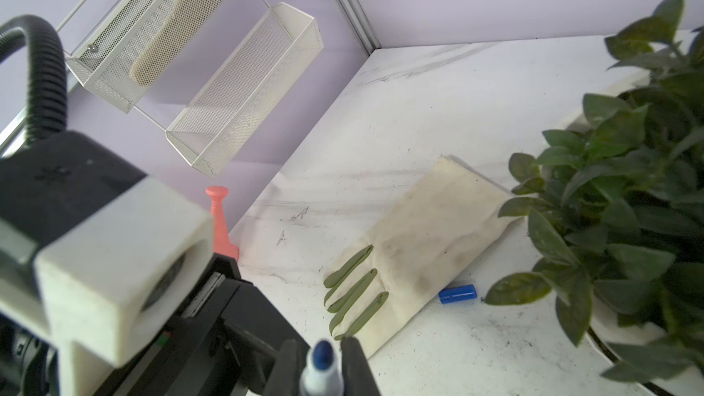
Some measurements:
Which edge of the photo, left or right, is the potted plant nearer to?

right

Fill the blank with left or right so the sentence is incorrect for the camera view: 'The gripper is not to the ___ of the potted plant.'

left

